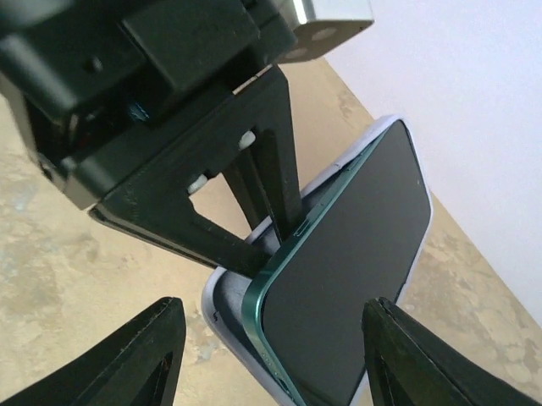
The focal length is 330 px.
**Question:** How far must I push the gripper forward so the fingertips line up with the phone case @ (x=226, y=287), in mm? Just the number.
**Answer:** 16

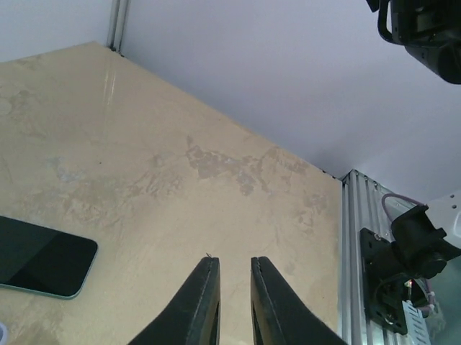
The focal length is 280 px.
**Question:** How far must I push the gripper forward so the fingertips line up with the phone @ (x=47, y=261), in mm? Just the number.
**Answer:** 156

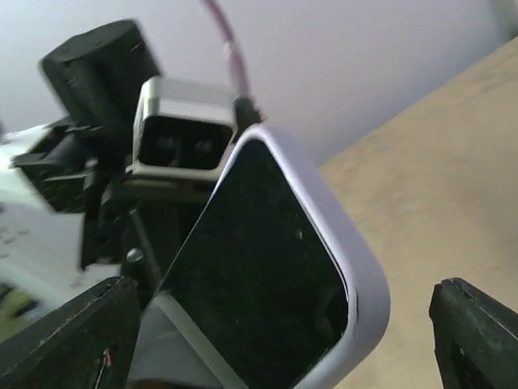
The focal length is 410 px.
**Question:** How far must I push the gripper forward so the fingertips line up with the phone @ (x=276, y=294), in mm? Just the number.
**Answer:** 10

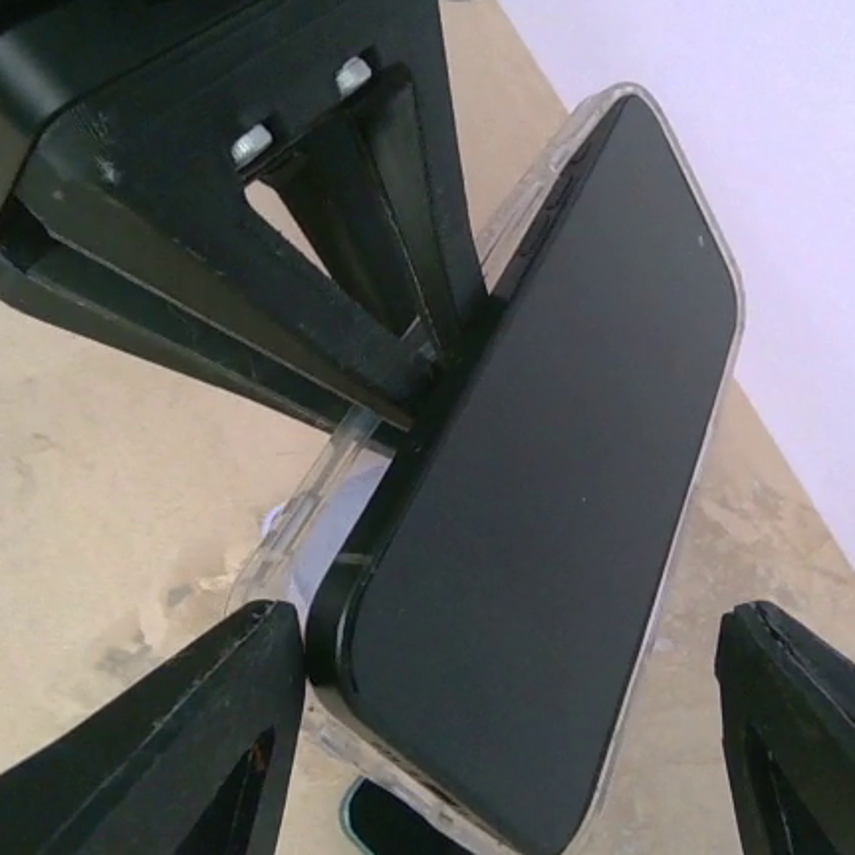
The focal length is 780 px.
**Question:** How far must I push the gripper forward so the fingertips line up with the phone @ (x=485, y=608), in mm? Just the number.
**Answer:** 16

